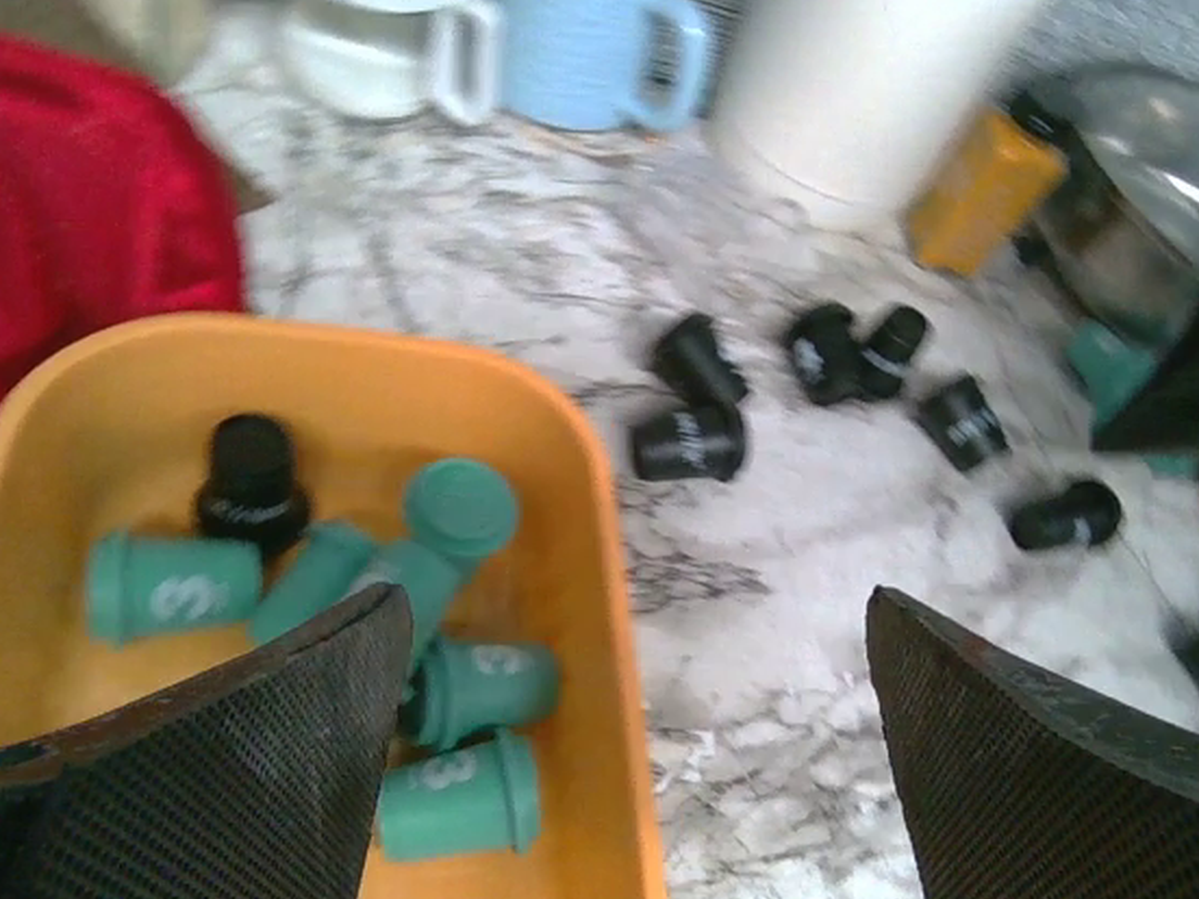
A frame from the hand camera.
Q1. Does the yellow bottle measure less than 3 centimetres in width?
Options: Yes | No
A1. No

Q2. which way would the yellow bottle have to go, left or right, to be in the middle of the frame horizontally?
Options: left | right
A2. left

